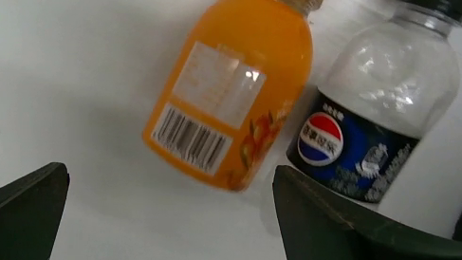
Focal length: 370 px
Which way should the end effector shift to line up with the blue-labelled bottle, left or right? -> That's right.
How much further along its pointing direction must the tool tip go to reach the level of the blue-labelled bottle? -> 0.044 m in the pointing direction.
